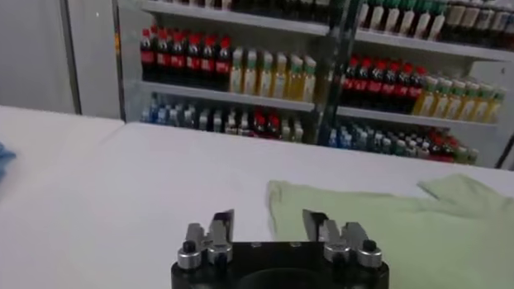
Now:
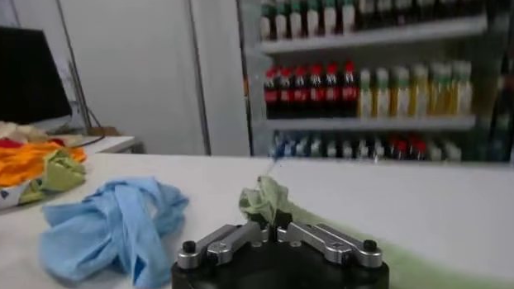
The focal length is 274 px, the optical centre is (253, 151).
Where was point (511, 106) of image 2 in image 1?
[335, 97]
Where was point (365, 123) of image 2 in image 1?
[234, 96]
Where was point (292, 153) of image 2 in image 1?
[166, 118]
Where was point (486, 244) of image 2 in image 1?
[254, 193]
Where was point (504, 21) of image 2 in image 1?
[337, 31]
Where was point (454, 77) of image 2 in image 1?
[304, 68]
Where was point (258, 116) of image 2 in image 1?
[132, 75]
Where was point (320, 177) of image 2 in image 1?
[162, 140]
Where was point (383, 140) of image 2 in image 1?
[248, 114]
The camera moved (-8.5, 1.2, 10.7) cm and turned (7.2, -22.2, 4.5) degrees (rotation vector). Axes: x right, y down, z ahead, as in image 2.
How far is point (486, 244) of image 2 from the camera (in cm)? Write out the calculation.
Same point in image 1: (254, 193)
Lens distortion: small
With the camera's turn undone = (254, 193) rotated by (-7.2, 22.2, -4.5) degrees = (373, 230)
Shift in x = 373 - 486 = -113 px
Pixels from centre = 373 - 253 = 120 px
Depth = (focal length * move right - pixels from centre * move ahead) / shift = (274 * (-8.5) - 120 * 10.7) / (-113) = (-2329 - 1284) / (-113) = -3613 / (-113) = 32.0 cm
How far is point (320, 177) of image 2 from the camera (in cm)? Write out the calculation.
Same point in image 1: (162, 140)
Lens distortion: small
With the camera's turn undone = (162, 140) rotated by (-7.2, 22.2, -4.5) degrees = (272, 177)
Shift in x = 272 - 320 = -48 px
Pixels from centre = 272 - 253 = 19 px
Depth = (focal length * move right - pixels from centre * move ahead) / shift = (274 * (-8.5) - 19 * 10.7) / (-48) = (-2329 - 203.3) / (-48) = -2532.3 / (-48) = 52.8 cm
